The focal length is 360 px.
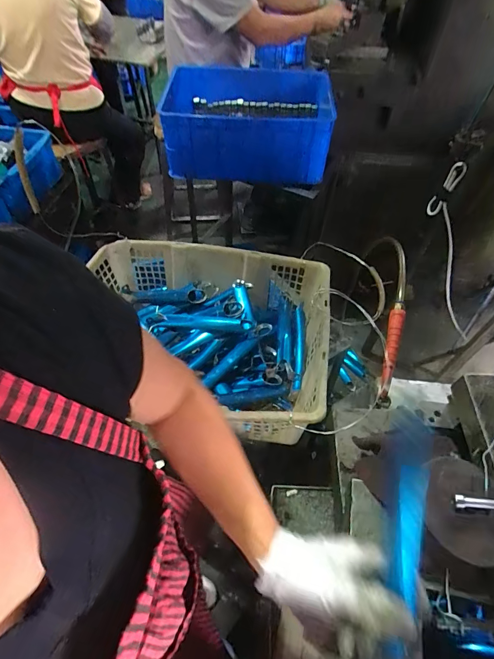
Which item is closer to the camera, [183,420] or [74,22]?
[183,420]

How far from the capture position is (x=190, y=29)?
4.002ft

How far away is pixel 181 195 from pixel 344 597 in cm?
196.3

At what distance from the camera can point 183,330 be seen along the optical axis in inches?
26.86

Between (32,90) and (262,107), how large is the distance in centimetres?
87.3

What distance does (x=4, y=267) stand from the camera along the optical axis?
190 mm

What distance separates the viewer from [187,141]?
1084 mm

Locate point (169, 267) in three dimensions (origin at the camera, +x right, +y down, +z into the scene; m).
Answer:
(-0.169, -0.135, 0.787)

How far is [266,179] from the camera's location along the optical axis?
114.5 cm

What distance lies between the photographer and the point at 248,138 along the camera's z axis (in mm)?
1063

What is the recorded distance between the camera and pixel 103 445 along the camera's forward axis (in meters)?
0.22

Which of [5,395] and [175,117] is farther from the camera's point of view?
[175,117]

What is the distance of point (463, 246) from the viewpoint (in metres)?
1.45

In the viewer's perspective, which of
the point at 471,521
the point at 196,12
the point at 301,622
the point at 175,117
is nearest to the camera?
the point at 471,521

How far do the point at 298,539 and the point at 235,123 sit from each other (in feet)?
3.47

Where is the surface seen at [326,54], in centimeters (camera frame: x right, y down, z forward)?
(26.6, -92.5, 120.4)

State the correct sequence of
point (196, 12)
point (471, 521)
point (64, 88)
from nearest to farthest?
point (471, 521) < point (196, 12) < point (64, 88)

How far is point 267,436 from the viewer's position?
0.65m

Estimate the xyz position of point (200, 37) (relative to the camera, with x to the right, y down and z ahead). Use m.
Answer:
(-0.159, -0.987, 1.210)

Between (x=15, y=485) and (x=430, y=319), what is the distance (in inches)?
54.20

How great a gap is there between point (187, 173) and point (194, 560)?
1078mm

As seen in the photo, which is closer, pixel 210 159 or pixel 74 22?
pixel 210 159

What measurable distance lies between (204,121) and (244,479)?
99.9 centimetres
